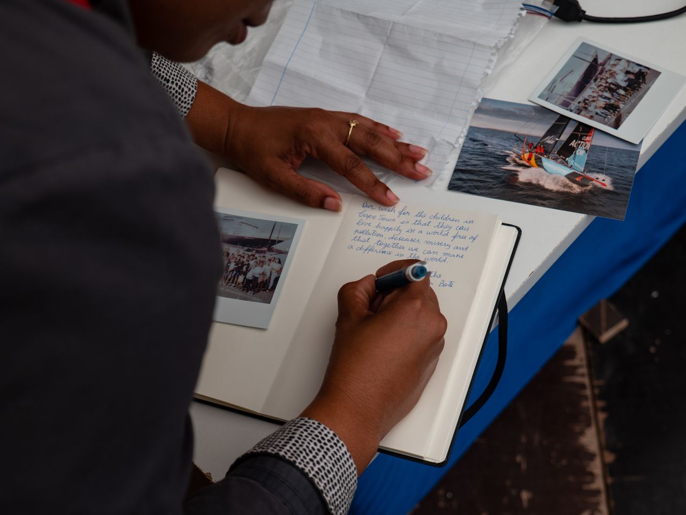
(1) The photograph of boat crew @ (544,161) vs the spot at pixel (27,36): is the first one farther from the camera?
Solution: yes
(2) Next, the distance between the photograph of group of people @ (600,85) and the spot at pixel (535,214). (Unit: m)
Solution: 0.161 meters
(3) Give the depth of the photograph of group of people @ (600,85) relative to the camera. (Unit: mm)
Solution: 837 millimeters
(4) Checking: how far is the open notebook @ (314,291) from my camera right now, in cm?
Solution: 73.3 centimeters
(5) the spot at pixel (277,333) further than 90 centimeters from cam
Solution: no
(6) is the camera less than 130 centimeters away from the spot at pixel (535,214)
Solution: yes
